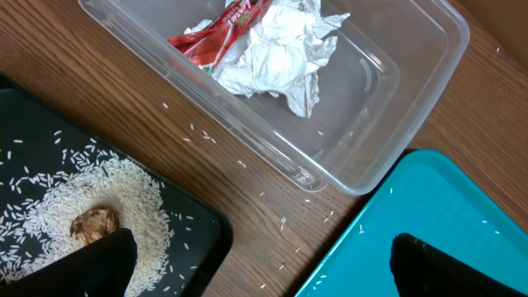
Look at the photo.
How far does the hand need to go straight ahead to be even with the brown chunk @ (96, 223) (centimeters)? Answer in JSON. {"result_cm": 11.4}
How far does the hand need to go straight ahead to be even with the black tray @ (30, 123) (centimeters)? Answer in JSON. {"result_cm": 16.3}
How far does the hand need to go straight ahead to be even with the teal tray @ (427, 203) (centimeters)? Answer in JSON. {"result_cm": 18.5}
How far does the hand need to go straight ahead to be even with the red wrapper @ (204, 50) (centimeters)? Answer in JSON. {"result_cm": 19.7}
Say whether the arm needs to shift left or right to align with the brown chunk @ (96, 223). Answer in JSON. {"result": "left"}
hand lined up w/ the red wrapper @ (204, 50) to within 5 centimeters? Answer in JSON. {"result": false}
